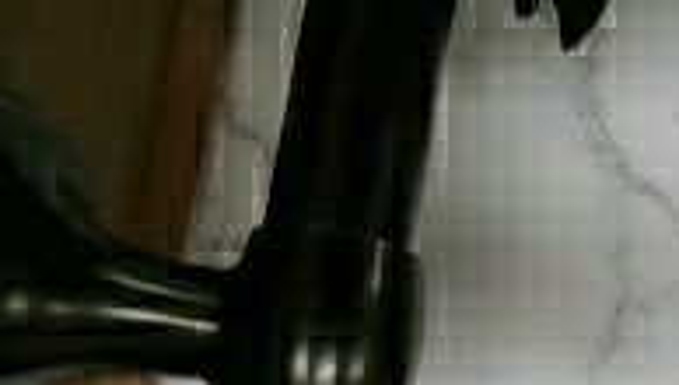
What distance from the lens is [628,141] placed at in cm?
22.5

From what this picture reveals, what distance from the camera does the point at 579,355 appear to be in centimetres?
21.6

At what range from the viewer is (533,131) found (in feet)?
0.748

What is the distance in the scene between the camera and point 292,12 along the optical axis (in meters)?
0.239

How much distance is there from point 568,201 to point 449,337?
38 millimetres

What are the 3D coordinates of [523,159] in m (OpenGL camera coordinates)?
(0.039, 0.007, -0.227)

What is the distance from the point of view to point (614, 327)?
21.7 centimetres

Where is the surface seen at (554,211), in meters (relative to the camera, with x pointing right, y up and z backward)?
(0.045, -0.004, -0.223)

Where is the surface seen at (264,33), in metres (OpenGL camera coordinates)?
(-0.017, 0.035, -0.239)

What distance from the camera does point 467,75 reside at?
233 mm

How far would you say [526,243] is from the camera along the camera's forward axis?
22.3cm

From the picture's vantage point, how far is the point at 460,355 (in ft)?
0.718

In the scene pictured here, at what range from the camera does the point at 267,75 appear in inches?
9.29
